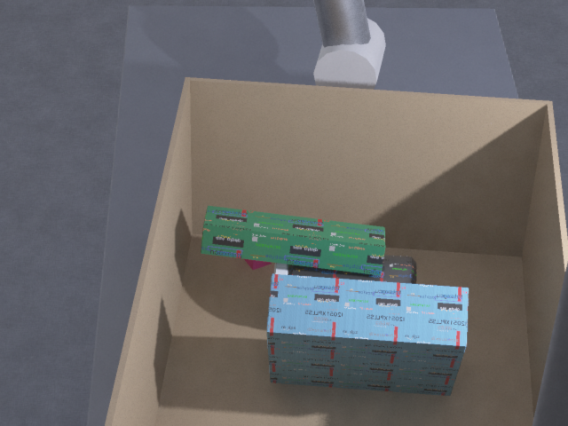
The camera is separated from pixel 379,156 by 1.68 m.
The camera is separated from the box at pixel 293,240 by 1.58 m.
The camera is separated from pixel 494,143 by 1.66 m.
The camera is separated from pixel 307,187 by 1.72 m.
The camera is separated from pixel 363,86 by 1.81 m.
The camera is separated from pixel 257,271 by 1.73 m.
Measured in 3D, the distance from the box at pixel 293,240 to pixel 363,86 is 0.31 m.
The camera's distance to pixel 392,44 is greater than its distance to pixel 187,222 by 0.40 m.
